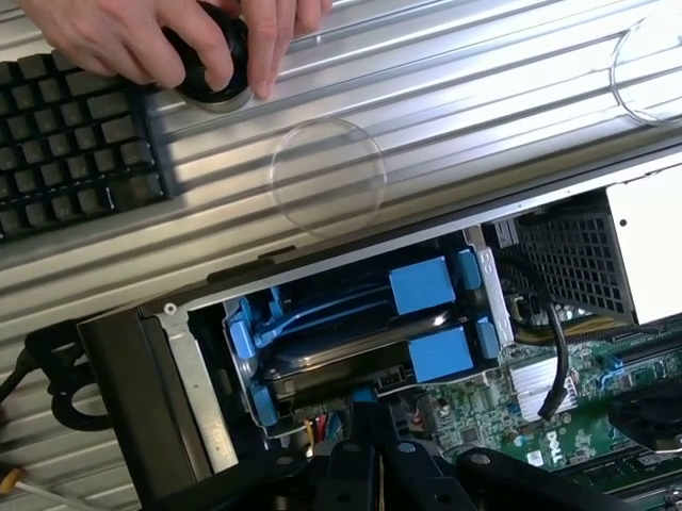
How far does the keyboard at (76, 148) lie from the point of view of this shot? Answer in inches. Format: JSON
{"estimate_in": 12.0}
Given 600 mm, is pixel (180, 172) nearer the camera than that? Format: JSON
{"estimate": true}
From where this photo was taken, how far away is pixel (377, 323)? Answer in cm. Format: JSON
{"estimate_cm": 20.4}
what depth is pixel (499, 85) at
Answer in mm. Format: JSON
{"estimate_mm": 345}
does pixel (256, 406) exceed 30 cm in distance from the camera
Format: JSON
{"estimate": false}
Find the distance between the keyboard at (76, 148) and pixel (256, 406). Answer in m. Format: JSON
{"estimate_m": 0.246}
